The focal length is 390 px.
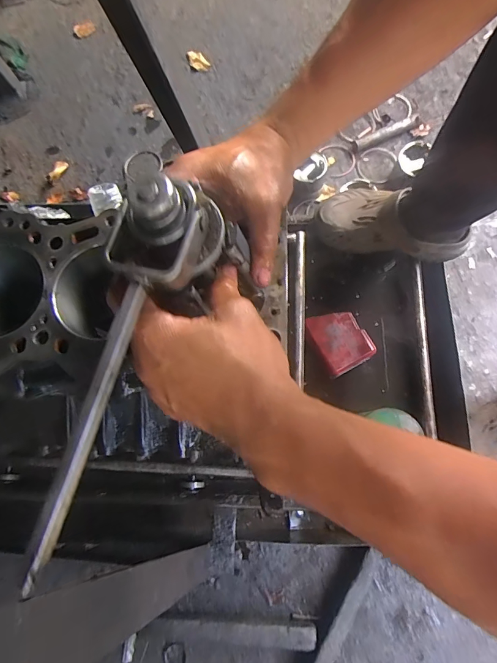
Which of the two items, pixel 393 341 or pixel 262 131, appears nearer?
pixel 262 131

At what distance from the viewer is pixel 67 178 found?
1022 millimetres

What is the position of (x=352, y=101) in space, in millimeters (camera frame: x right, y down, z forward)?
(77, -170, 290)

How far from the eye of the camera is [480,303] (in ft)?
2.878

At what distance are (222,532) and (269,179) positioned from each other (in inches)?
22.63

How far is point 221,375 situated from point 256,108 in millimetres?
1071

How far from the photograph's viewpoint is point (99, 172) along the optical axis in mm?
1024

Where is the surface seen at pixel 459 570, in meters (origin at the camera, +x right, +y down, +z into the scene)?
(0.084, 0.095, 0.156)

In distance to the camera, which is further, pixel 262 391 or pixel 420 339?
pixel 420 339

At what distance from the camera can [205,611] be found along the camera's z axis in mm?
744

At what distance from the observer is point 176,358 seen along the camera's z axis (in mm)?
216

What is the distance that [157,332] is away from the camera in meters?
0.222

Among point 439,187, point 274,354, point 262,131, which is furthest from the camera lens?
point 439,187

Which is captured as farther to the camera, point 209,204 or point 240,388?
point 209,204

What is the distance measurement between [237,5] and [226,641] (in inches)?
56.93

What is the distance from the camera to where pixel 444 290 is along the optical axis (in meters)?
0.752

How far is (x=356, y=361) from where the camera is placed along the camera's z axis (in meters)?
0.801

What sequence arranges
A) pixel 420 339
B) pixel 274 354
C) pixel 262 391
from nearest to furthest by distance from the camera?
pixel 262 391
pixel 274 354
pixel 420 339

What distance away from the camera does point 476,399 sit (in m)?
0.824

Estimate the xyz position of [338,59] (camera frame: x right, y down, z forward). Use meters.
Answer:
(0.063, -0.191, 0.276)

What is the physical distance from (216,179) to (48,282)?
19.8 centimetres

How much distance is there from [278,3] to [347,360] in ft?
3.368

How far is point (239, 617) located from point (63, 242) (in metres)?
0.730
